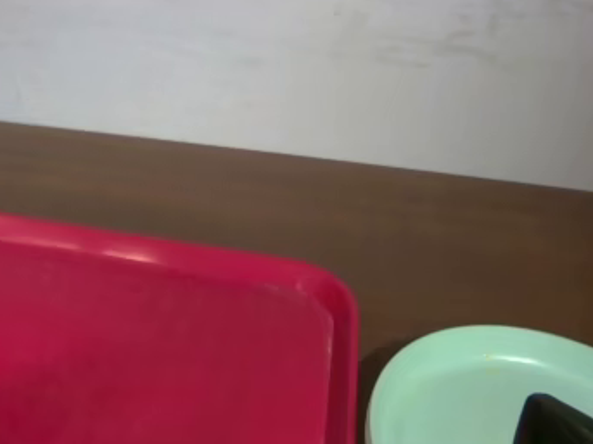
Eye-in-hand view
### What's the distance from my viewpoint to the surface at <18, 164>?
535 millimeters.

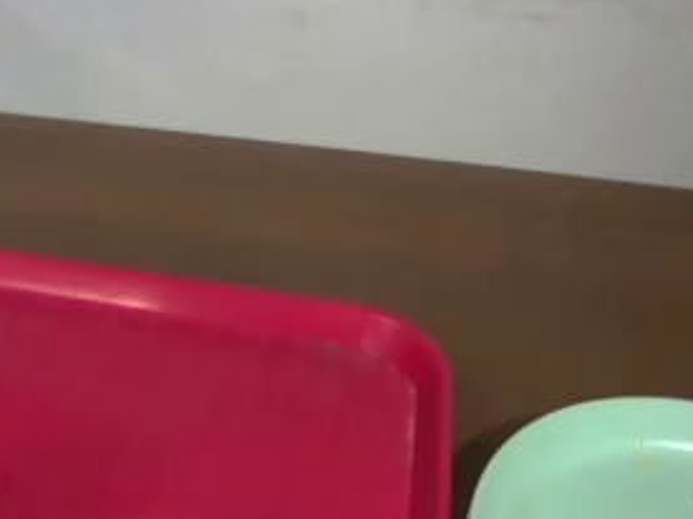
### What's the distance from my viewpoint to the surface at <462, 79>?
594 millimeters.

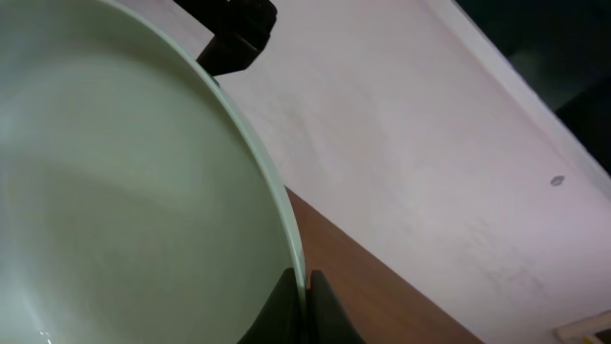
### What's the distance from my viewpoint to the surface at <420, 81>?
453 millimeters.

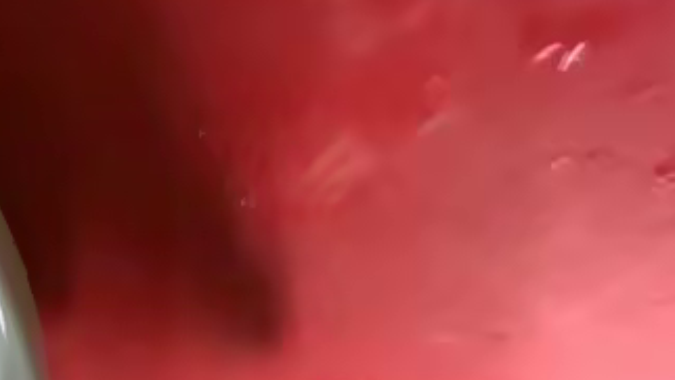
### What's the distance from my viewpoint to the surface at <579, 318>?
112 millimeters.

